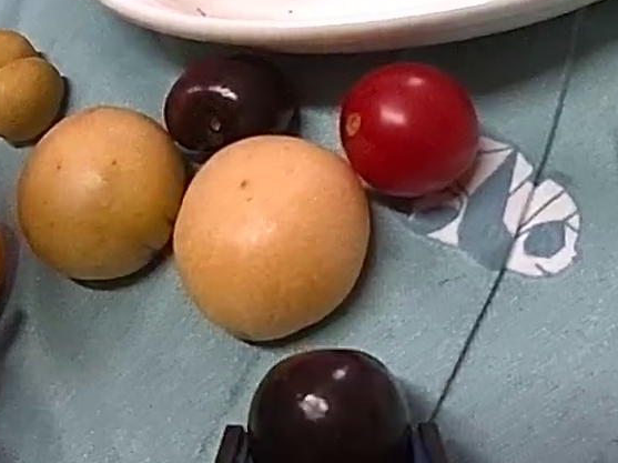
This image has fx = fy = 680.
Using only one horizontal arrow key, which one, left or right, walks a crosshair from the tan round fruit seen at (272, 227) onto the red tomato seen at (407, 117)?
=> right
If the robot exchanged the positions of the tan round fruit seen at (272, 227) and the red tomato seen at (407, 117), would the red tomato seen at (407, 117) appear on the left or right of the tan round fruit seen at (272, 227)?
=> left
